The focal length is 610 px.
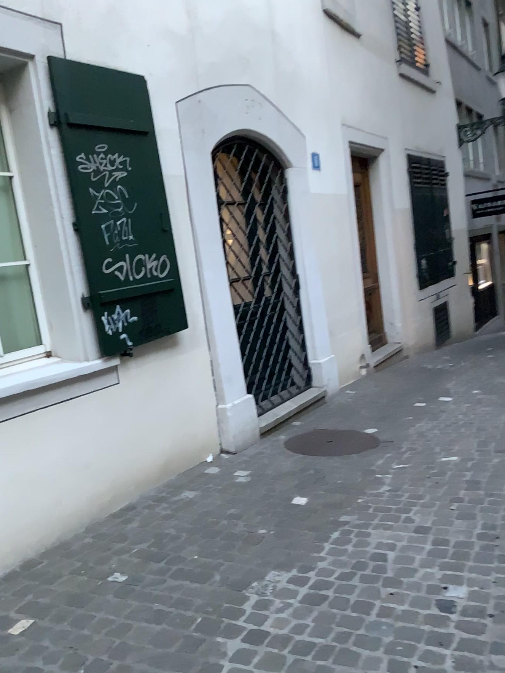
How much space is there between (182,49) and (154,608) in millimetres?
3631

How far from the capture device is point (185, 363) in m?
4.25

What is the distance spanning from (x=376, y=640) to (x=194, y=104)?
367 cm

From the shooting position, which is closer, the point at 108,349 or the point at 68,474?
the point at 68,474

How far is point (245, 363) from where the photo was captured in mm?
4834

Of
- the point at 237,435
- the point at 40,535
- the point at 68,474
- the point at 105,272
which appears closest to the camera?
the point at 40,535

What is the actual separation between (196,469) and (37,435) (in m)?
1.34

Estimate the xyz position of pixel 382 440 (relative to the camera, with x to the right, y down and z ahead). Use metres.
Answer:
(0.96, 0.77, 4.51)

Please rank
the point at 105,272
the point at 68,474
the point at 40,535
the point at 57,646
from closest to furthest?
the point at 57,646, the point at 40,535, the point at 68,474, the point at 105,272

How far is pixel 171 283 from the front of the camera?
4.01m

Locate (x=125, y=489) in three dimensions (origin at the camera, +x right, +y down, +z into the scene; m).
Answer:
(-0.77, 0.93, 3.69)

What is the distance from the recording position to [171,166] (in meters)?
4.16

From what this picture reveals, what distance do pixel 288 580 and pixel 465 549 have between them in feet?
2.62

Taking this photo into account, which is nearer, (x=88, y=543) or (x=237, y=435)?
(x=88, y=543)

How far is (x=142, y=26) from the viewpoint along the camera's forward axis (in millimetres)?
3934

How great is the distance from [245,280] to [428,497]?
7.50 feet

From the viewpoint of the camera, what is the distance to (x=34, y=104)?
3297 millimetres

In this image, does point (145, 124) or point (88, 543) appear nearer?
point (88, 543)

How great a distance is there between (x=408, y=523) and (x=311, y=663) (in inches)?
45.5

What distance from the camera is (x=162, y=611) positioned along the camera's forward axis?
2.45 m

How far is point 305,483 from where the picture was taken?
3.77 meters

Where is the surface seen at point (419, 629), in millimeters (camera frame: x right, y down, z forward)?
(589, 1032, 2164)

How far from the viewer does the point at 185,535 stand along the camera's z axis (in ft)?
10.3
